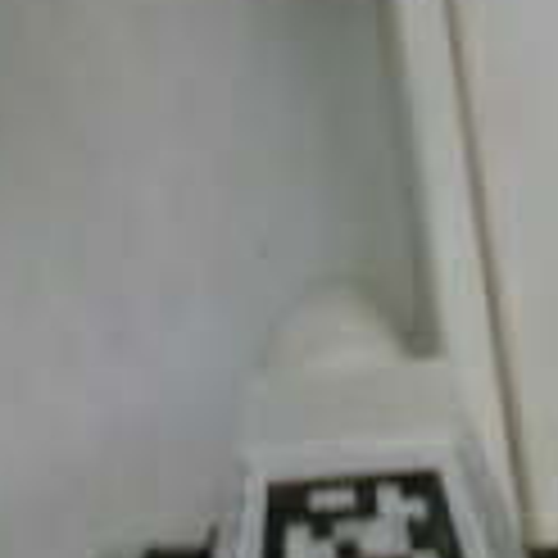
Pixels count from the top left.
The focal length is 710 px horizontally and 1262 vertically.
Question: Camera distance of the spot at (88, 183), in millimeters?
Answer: Somewhere near 133 millimeters.

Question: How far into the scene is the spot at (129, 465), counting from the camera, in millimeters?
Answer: 139 millimeters from the camera.

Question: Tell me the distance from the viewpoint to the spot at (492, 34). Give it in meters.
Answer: About 0.100 meters from the camera.

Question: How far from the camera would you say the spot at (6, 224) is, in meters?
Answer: The spot at (6, 224) sits about 0.135 meters away.

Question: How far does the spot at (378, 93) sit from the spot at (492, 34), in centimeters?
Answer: My estimate is 3.0 centimeters.

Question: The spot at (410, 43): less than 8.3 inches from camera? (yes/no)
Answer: yes

